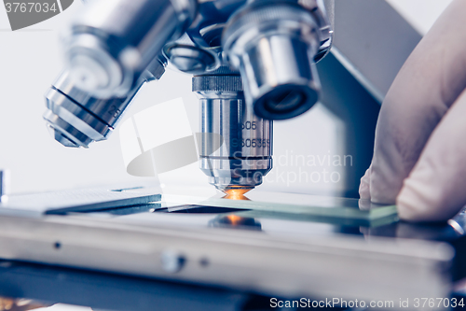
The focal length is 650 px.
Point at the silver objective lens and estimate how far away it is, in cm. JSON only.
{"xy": [233, 133], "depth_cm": 19.1}
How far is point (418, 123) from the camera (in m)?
0.185
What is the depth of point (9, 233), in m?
0.165
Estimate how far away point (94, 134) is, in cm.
18.8
